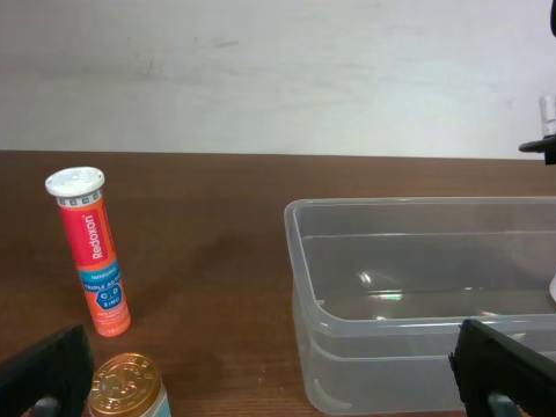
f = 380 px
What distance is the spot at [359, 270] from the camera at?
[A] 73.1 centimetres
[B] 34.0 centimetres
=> [B]
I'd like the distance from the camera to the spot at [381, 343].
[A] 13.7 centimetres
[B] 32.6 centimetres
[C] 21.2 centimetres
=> [C]
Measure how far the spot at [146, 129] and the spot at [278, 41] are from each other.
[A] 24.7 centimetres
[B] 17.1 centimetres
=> [A]
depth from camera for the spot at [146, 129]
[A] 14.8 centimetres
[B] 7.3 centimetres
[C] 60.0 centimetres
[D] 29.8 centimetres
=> [C]
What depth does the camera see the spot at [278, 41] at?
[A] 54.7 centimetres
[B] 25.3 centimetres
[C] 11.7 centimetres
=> [A]
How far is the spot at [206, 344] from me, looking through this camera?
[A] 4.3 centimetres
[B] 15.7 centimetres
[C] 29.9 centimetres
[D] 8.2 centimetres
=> [C]
